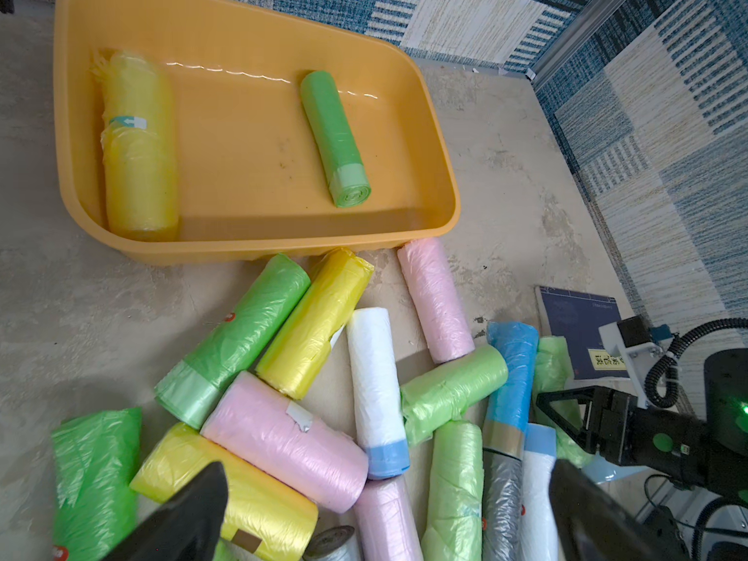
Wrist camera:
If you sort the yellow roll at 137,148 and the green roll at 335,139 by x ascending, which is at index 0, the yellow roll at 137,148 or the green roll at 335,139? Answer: The yellow roll.
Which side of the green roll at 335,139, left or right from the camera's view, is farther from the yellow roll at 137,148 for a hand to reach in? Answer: Right.
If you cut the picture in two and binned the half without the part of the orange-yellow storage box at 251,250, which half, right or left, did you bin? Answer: Right.
